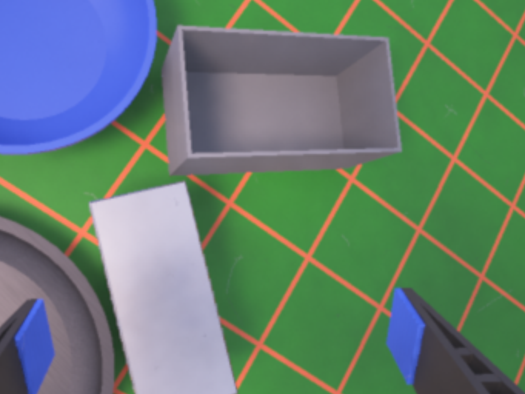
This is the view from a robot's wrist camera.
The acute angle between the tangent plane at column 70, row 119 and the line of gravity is 52°.
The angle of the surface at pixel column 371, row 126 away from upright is 0°.
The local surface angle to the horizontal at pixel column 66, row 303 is 33°.
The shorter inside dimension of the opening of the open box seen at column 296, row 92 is 5.3cm.
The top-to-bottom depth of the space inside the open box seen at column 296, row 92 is 4.7cm.
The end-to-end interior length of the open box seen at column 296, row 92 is 10.1cm.
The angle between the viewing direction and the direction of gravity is 22°.
